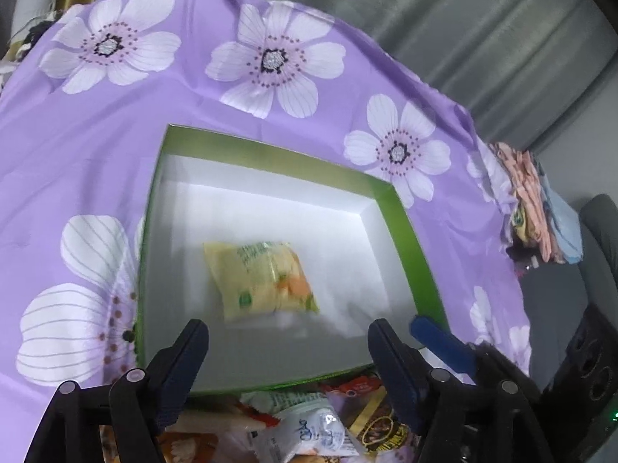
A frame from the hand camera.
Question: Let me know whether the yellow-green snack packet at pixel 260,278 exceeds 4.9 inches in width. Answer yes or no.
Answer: no

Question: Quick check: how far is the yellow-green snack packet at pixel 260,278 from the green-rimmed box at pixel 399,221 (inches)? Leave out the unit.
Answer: 7.5

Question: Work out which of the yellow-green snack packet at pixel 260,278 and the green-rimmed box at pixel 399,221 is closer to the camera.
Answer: yellow-green snack packet

